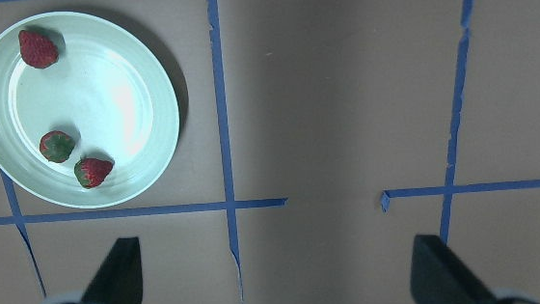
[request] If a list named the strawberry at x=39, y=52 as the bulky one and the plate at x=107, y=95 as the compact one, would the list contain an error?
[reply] Yes.
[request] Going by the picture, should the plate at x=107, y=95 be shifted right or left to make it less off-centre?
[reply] Right.
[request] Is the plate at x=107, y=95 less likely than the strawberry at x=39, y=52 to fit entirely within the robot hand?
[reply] Yes.
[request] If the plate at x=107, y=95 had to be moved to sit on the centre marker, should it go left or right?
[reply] Right.
